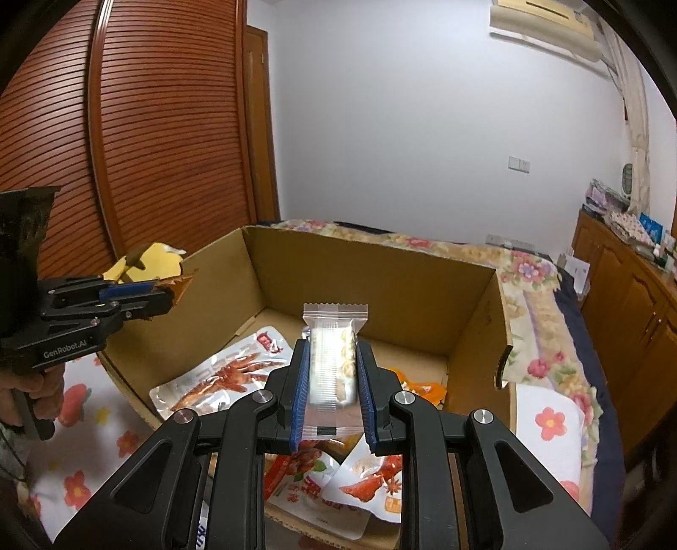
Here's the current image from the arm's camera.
what depth is pixel (339, 77) at
(in cm) Leave out the unit.
151

Guess how far pixel (339, 213) is from the lens. (in cm) Leave out the unit.
212

quick q: pixel (287, 488) farther from cam than pixel (470, 198)? Yes or no?
No

Which lies at a shorter distance from the camera: pixel (331, 143) or pixel (466, 149)?
pixel (466, 149)

Pixel (312, 185) — depth? (in cm) Leave out the unit.
208

